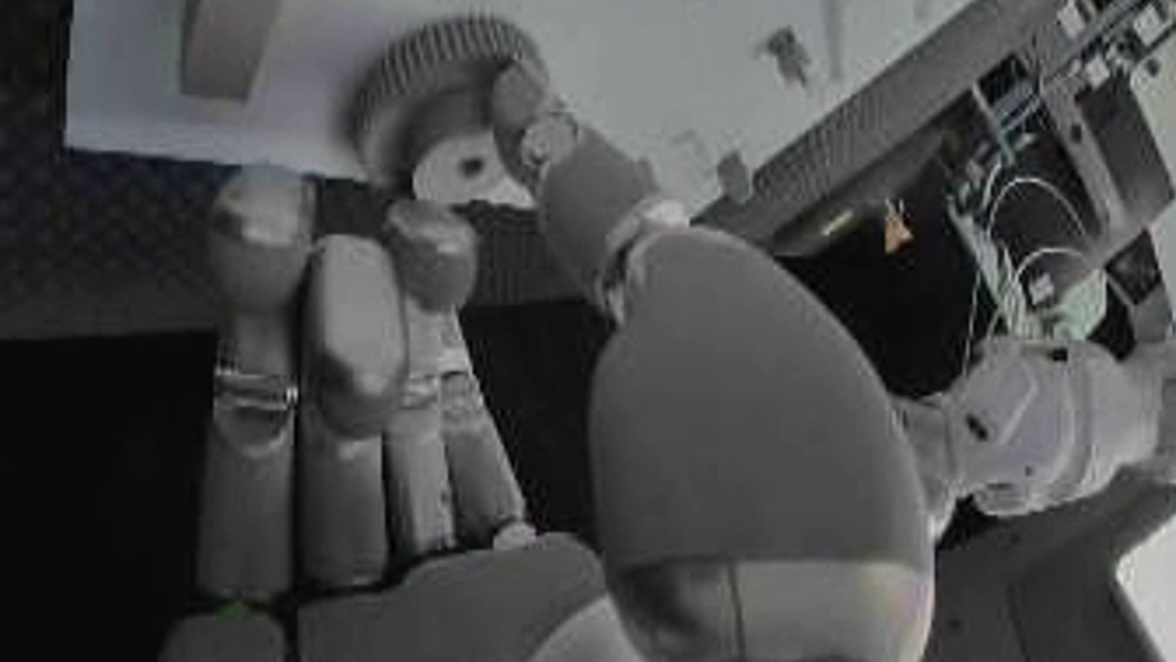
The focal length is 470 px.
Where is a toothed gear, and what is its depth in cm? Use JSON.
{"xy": [442, 61], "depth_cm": 11.5}
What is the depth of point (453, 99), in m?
0.125
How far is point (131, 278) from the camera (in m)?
0.140
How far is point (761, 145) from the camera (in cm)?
31.0
